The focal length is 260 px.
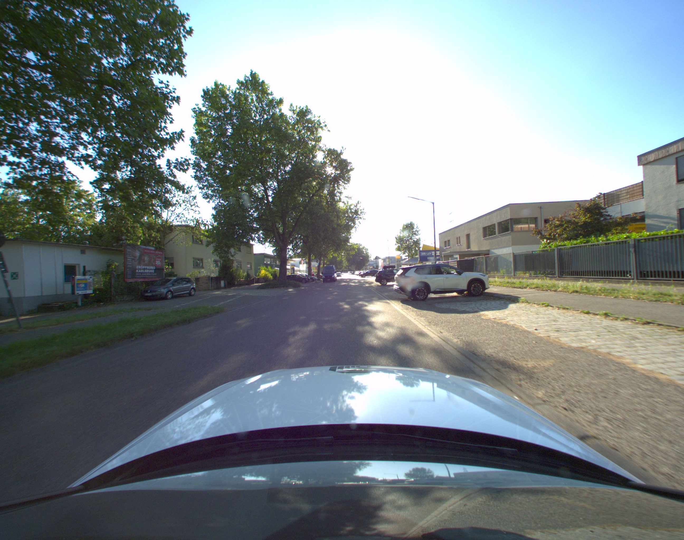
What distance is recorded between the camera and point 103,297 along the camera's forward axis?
1617cm

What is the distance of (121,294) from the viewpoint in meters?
17.0

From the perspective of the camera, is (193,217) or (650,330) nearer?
(650,330)

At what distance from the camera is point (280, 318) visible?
7790 mm

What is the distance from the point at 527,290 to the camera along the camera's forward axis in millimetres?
11910

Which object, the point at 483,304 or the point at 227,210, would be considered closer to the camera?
the point at 483,304

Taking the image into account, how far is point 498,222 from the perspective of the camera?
30.0m

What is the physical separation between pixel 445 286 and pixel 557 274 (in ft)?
29.8

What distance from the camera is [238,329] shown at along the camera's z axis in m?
6.49

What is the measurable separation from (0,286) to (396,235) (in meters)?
69.2

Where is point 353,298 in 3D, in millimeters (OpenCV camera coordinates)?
(366, 1549, 13413)

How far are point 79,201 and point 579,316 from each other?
37.3 m

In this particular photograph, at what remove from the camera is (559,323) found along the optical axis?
19.0 feet

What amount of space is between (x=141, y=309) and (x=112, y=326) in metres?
4.31

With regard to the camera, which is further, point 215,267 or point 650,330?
point 215,267

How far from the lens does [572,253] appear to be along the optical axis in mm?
14758

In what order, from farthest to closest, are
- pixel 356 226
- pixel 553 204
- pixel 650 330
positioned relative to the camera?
1. pixel 356 226
2. pixel 553 204
3. pixel 650 330

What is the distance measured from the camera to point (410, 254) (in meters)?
70.2

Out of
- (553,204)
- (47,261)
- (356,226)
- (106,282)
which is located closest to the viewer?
(47,261)

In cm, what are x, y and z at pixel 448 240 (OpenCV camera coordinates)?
(1805, -486, 4557)

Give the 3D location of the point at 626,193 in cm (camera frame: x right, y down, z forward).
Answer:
(1984, -522, 1816)

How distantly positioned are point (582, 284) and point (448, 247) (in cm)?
3499

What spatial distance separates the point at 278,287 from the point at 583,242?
25.3 m
